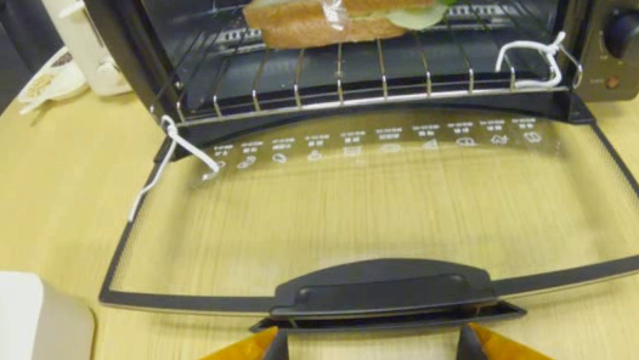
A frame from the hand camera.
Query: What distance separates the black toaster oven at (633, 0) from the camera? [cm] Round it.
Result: ~14 cm
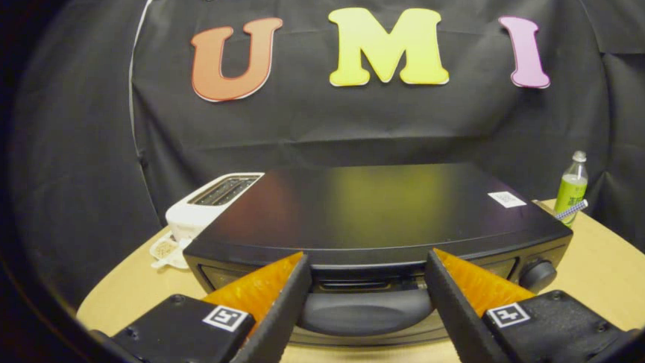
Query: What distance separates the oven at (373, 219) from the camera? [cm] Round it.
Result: ~19 cm
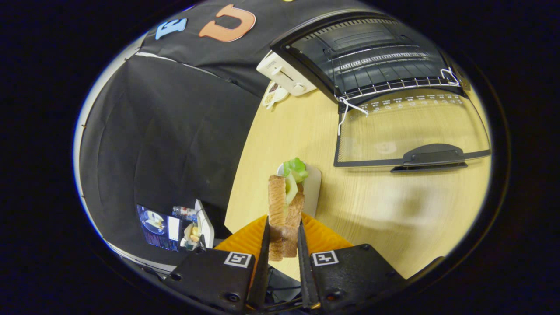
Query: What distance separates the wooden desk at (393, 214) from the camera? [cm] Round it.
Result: ~14 cm
